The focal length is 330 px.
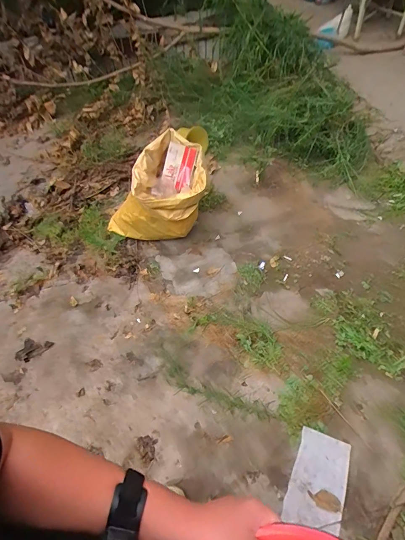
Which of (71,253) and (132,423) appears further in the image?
(71,253)

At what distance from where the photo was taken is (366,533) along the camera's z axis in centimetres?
118.9

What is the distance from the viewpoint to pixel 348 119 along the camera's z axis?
7.316ft

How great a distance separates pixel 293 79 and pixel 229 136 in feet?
1.966

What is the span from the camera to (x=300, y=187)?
7.070ft

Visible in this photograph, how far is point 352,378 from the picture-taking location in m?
1.488

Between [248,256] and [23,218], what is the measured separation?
1.355 metres

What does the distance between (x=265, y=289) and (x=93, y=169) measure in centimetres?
133.4

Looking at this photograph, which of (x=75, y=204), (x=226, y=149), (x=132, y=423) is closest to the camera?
(x=132, y=423)

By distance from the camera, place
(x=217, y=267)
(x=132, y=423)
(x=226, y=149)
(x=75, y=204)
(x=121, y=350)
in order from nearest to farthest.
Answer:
(x=132, y=423), (x=121, y=350), (x=217, y=267), (x=75, y=204), (x=226, y=149)

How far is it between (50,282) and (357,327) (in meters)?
1.598

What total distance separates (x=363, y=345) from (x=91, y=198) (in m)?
1.764

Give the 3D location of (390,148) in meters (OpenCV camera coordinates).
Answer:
(1.278, -0.828, 2.239)

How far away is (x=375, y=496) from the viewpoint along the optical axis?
1242 millimetres

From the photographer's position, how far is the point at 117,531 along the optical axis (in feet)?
1.165

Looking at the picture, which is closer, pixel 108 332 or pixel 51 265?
pixel 108 332

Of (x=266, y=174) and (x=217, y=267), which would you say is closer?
(x=217, y=267)

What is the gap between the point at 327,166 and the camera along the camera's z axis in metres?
2.268

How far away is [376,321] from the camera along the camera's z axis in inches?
64.20

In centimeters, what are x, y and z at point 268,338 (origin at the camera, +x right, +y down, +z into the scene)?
(31.6, 32.6, 157.7)

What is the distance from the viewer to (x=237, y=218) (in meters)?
2.054

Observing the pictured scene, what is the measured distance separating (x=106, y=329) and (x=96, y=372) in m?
0.215

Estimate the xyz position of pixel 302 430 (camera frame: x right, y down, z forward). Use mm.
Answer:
(412, 663, 1362)
